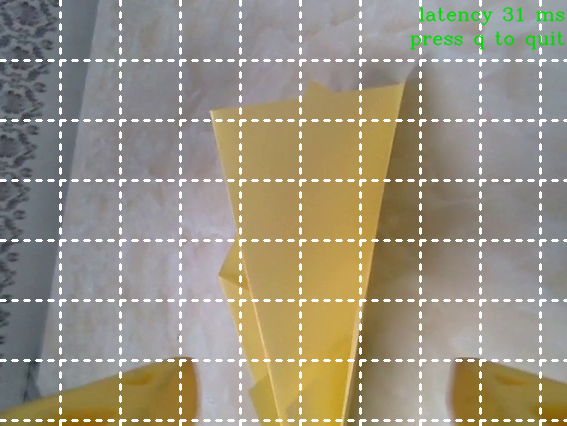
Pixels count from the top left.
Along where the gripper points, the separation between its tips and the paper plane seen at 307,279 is 6.0 cm.
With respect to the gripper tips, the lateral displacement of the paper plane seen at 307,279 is 0.6 cm left.
